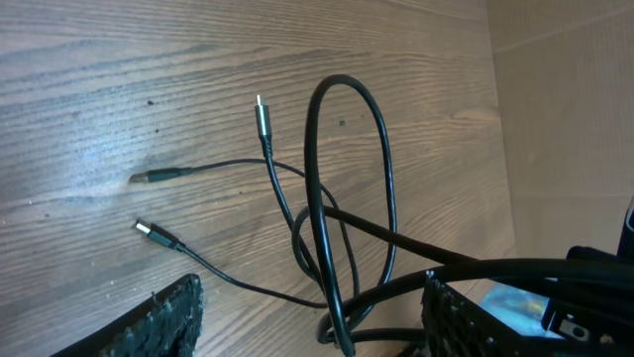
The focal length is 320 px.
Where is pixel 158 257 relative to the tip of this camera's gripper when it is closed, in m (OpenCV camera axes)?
(-0.146, 0.038, 0.200)

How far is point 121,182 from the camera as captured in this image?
27.8cm

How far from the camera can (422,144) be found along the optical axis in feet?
1.94

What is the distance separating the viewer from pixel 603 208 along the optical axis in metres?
0.72

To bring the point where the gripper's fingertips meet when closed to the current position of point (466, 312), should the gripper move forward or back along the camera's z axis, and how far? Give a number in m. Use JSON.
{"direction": "back", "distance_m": 0.024}

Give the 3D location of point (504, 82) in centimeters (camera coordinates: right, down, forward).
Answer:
(47.3, -24.4, 80.9)

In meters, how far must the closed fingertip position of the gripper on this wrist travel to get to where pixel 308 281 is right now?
0.33

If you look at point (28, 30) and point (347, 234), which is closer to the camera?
point (28, 30)

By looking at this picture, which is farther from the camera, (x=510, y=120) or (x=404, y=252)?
(x=510, y=120)

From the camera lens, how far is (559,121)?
743 millimetres

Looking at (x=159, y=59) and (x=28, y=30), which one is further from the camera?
(x=159, y=59)

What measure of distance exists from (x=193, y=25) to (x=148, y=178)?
16.1cm

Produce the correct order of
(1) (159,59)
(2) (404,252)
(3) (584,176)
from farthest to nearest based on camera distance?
(3) (584,176) > (2) (404,252) > (1) (159,59)

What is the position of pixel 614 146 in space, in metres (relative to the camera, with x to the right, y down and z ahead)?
(0.637, -0.070, 0.683)

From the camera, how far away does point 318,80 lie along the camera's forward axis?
1.413ft

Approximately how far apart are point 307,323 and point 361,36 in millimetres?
417

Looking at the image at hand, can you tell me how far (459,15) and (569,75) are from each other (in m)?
0.28

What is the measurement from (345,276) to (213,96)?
0.951 feet

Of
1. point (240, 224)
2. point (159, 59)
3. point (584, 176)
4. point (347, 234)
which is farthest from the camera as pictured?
point (584, 176)

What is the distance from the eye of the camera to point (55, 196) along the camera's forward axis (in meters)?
0.25

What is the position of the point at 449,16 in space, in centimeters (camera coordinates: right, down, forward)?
(27.9, -34.5, 67.8)

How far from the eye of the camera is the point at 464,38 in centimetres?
71.9

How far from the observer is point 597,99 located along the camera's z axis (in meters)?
0.69

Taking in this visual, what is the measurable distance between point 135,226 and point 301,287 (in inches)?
8.12

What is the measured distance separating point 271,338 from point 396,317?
0.789ft

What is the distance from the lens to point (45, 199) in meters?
0.24

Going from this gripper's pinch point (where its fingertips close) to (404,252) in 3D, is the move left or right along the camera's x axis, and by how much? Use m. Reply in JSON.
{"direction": "right", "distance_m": 0.147}
